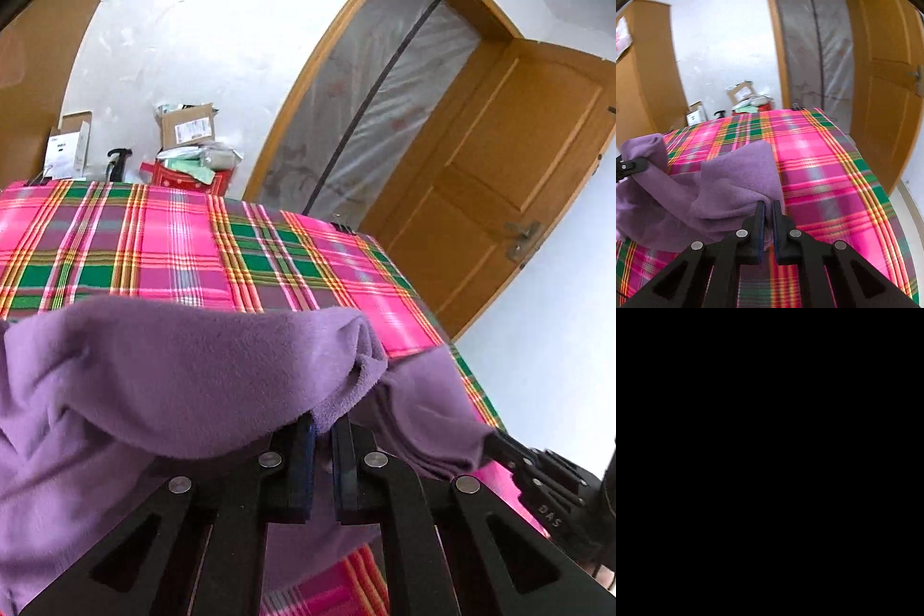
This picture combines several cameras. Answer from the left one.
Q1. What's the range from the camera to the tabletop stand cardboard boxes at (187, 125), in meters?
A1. Around 0.83 meters.

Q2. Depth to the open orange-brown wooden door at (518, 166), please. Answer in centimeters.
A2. Roughly 85 centimeters from the viewpoint.

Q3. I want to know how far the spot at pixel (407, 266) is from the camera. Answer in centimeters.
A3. Depth: 141 centimeters.

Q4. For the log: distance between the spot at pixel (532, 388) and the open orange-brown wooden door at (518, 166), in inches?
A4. Roughly 37 inches in a straight line.

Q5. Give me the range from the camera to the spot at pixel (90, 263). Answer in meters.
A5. About 0.24 meters from the camera.

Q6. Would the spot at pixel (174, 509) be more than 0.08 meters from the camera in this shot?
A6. No.

